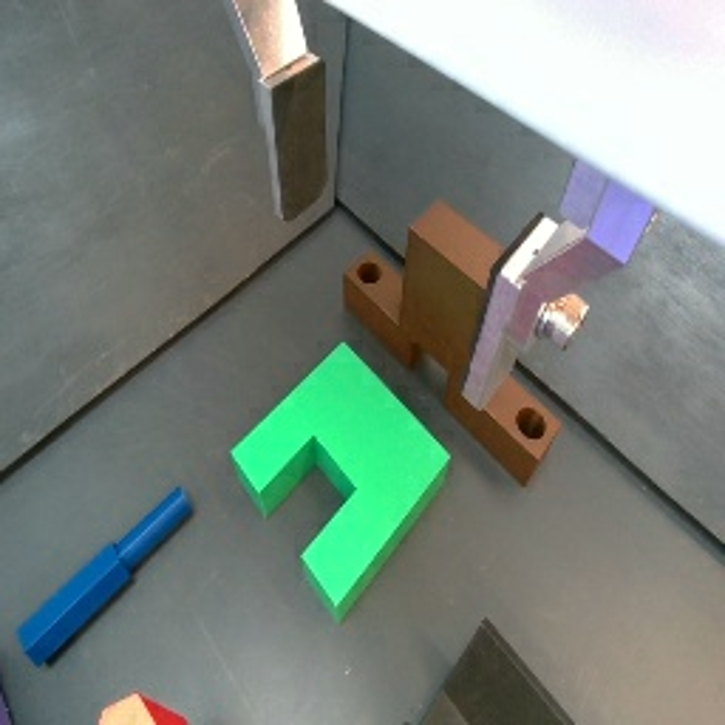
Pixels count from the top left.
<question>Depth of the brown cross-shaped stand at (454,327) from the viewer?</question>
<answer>Around 11.2 inches</answer>
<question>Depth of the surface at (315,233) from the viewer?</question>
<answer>Around 16.6 inches</answer>
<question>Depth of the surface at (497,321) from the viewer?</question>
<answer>Around 4.7 inches</answer>
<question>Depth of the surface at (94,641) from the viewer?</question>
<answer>Around 10.2 inches</answer>
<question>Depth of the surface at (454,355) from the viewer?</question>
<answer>Around 11.7 inches</answer>
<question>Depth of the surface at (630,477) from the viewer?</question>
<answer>Around 12.1 inches</answer>
